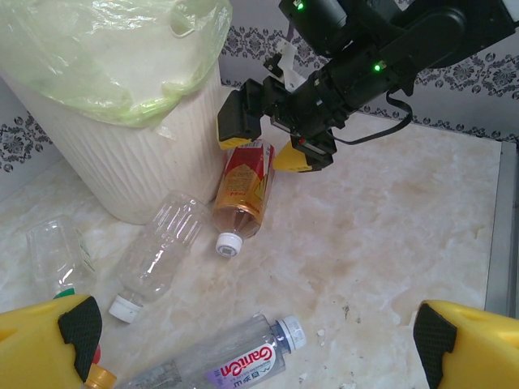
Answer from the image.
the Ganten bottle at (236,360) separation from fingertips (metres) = 0.217
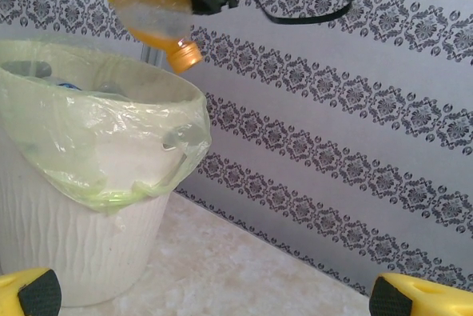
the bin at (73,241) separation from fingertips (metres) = 0.313
